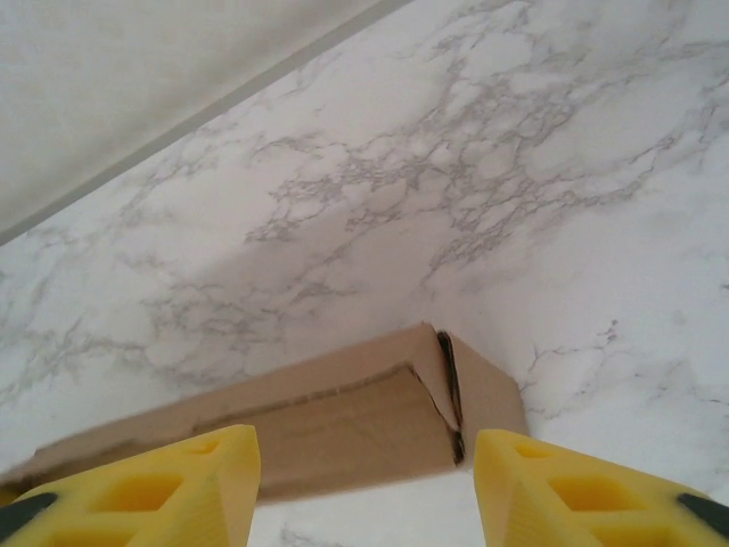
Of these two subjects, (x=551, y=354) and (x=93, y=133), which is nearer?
(x=551, y=354)

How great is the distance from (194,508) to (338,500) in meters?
0.324

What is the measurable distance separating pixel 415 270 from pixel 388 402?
21.3cm

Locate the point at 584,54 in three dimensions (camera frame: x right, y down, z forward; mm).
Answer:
(172, -174, 345)

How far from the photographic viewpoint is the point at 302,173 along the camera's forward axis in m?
0.442

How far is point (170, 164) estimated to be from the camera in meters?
0.534

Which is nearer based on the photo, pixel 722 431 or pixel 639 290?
pixel 722 431

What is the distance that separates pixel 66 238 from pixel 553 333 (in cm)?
60.8

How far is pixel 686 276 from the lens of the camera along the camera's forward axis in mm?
285

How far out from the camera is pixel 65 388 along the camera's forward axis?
52.8 centimetres

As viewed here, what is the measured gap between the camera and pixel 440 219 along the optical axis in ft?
1.208

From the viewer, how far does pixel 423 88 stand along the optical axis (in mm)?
402

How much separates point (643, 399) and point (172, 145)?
53.9 centimetres

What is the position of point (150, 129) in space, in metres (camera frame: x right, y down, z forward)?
(-0.269, -0.187, 0.562)

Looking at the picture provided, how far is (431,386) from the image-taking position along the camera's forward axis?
0.159 meters

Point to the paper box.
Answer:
(343, 427)

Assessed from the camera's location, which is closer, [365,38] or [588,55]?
[588,55]

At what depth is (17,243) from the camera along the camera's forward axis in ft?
2.125
